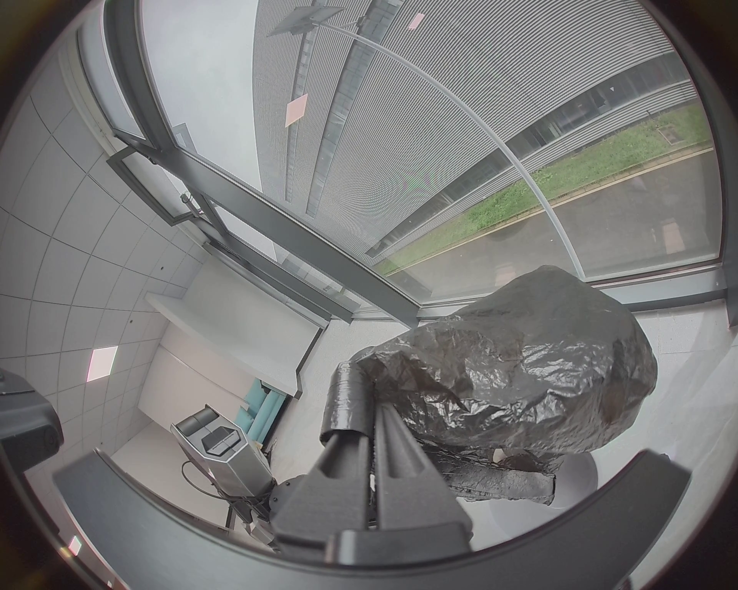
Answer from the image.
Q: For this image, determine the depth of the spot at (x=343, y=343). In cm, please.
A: 241.6 centimetres
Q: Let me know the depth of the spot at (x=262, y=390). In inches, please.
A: 130.1 inches
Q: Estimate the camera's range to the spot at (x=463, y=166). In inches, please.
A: 15.0 inches
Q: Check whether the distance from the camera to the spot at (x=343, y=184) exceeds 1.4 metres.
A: no
